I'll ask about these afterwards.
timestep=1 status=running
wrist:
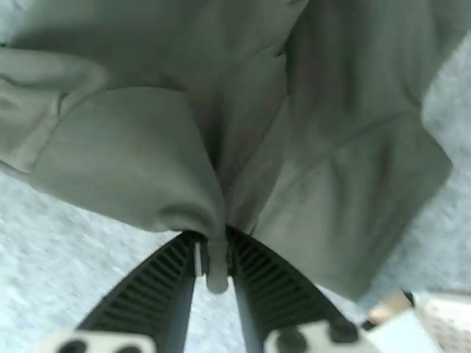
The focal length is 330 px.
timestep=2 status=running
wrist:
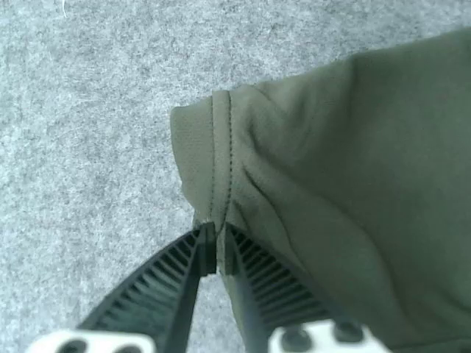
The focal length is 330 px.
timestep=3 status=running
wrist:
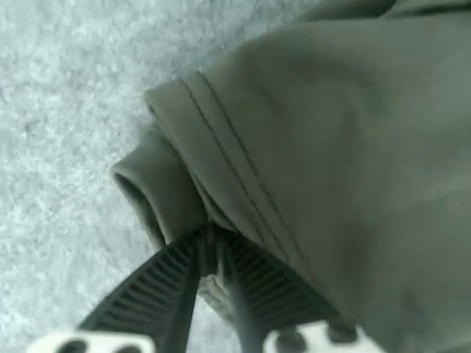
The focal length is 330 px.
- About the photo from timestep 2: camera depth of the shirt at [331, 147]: 14.5 cm
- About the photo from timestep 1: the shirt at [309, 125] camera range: 19.0 cm
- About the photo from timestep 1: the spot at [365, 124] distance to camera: 19.8 cm
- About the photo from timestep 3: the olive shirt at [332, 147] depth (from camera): 13.1 cm
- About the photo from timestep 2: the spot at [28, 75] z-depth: 18.4 cm
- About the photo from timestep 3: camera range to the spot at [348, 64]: 12.3 cm
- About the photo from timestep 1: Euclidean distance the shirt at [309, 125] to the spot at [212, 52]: 6.7 cm
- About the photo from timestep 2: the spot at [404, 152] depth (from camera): 14.1 cm
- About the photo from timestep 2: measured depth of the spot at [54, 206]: 17.1 cm
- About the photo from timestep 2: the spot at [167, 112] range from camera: 17.2 cm
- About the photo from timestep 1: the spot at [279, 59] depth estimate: 17.4 cm
